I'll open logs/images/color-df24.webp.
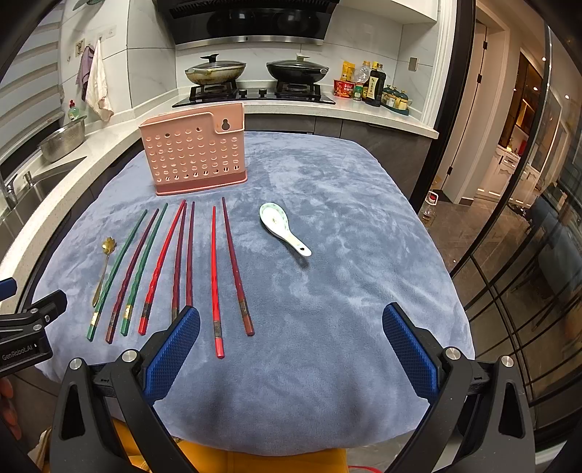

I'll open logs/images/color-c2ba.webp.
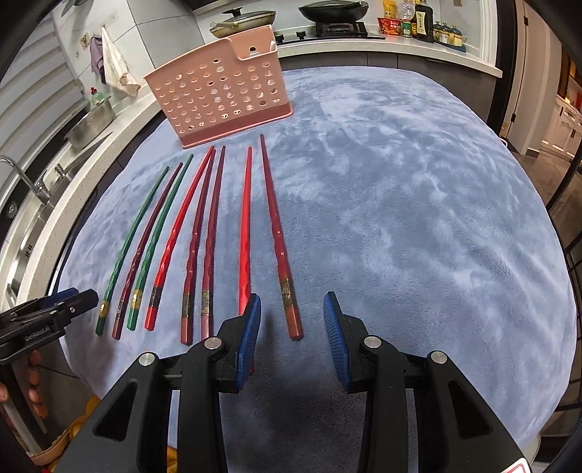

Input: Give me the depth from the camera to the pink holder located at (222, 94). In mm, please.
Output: Approximately 244 millimetres
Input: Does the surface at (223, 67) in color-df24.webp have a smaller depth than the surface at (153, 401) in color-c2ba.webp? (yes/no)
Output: No
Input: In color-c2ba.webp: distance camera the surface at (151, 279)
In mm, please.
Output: Approximately 182 millimetres
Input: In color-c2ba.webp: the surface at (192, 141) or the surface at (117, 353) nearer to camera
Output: The surface at (117, 353)
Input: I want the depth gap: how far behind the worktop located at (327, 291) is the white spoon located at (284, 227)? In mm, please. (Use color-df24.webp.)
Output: Approximately 66 millimetres
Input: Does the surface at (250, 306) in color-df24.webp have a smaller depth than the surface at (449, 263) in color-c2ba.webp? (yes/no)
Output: No
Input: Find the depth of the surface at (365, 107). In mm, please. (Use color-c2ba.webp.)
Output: Approximately 258 millimetres
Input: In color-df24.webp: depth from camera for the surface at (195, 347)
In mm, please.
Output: Approximately 196 millimetres
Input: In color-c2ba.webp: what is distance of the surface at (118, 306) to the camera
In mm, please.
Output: Approximately 174 millimetres
